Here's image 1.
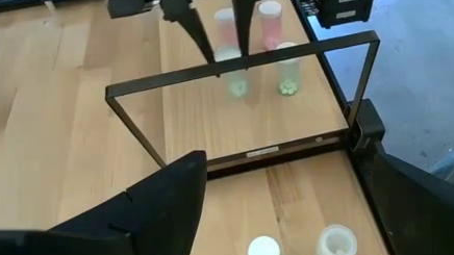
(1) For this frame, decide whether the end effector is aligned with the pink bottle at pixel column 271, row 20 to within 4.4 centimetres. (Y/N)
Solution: Y
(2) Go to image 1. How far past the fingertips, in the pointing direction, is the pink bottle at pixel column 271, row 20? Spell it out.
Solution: thirty-two centimetres
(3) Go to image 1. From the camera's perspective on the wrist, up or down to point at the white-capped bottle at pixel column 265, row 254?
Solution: down
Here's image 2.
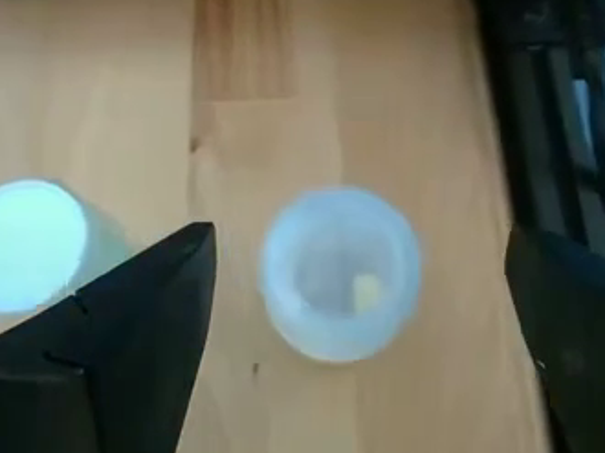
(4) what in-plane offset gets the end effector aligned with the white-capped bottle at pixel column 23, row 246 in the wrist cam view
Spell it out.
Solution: six centimetres to the left, zero centimetres up
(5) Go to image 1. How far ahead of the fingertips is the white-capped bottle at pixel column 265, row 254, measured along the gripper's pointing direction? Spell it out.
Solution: twelve centimetres
